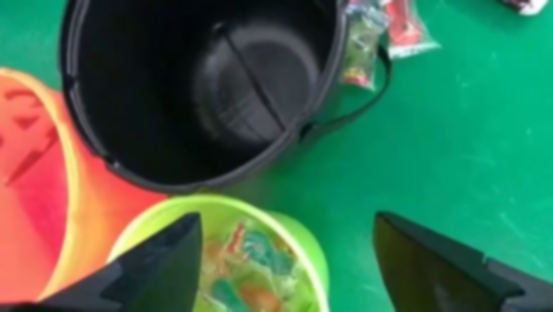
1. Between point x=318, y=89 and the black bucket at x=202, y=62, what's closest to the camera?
The nearer one is point x=318, y=89.
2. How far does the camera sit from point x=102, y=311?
5.2cm from the camera.
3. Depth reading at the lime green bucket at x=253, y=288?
It's about 29.0cm away.
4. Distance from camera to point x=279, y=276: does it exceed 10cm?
yes
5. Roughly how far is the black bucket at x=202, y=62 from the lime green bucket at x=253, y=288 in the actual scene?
My estimate is 20.1cm.
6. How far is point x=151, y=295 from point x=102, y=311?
Roughly 1.5cm in a straight line.
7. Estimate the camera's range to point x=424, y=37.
About 29.1cm from the camera.
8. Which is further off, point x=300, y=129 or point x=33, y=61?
My answer is point x=33, y=61.
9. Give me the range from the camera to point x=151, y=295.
The depth is 6.6cm.
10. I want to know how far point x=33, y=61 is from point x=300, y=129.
My estimate is 38.7cm.
